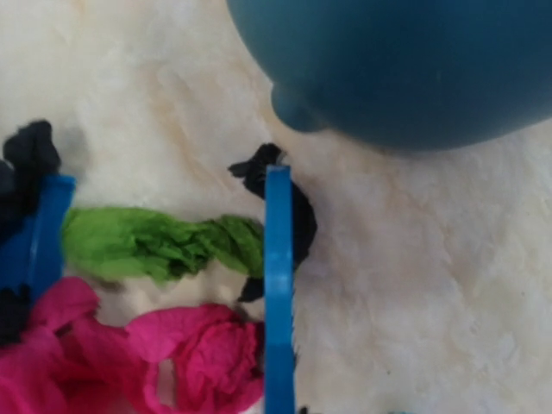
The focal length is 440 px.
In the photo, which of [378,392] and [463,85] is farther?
[378,392]

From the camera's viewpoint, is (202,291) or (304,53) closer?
(304,53)

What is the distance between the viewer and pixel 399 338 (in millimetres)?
234

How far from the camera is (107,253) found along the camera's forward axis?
179 mm

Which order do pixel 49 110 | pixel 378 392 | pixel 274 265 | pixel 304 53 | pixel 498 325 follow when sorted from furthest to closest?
1. pixel 498 325
2. pixel 378 392
3. pixel 49 110
4. pixel 304 53
5. pixel 274 265

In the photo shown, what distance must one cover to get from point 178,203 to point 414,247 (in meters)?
0.136

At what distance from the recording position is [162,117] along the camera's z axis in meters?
0.216

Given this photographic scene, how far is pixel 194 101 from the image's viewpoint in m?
0.223

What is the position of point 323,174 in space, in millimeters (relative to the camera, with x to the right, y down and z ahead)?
(28, -18, 239)

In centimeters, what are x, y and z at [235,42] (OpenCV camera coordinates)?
(-2.0, -9.3, 23.9)

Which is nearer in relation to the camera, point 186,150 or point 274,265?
point 274,265

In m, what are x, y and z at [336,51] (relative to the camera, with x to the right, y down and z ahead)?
(0.025, -0.059, 0.161)

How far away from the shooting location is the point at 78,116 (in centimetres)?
20.2

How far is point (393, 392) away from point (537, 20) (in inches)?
7.67

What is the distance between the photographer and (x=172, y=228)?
0.189 m

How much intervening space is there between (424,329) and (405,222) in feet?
0.208

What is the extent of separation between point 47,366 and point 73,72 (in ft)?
0.460

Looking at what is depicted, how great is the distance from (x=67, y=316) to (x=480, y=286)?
0.773ft

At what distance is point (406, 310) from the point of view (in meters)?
0.239

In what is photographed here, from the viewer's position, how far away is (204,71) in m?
0.229

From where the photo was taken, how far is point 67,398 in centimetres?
16.9

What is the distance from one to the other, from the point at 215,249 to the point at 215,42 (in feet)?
0.390

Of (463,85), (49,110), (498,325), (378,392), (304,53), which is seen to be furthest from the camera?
(498,325)
